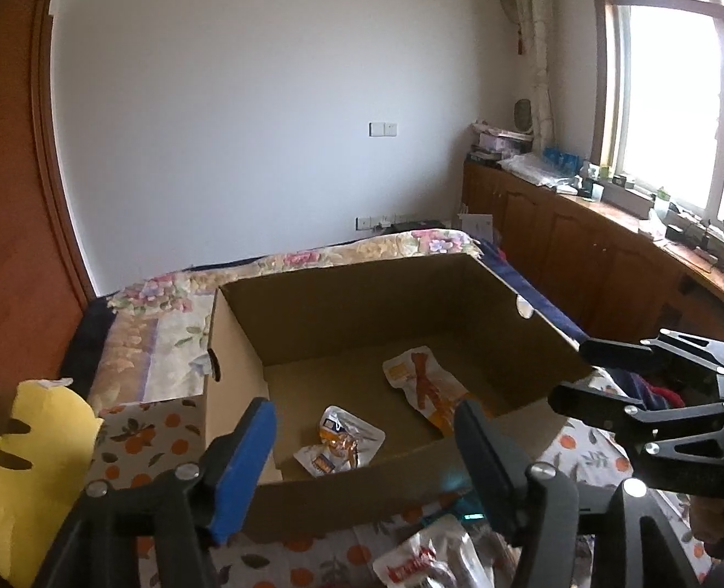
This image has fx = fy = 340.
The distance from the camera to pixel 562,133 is 161 centimetres.
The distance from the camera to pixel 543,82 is 150 centimetres.
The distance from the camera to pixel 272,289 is 36 centimetres.
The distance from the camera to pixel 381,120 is 179 centimetres.
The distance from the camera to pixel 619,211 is 127 centimetres.
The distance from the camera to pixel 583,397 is 14 centimetres.
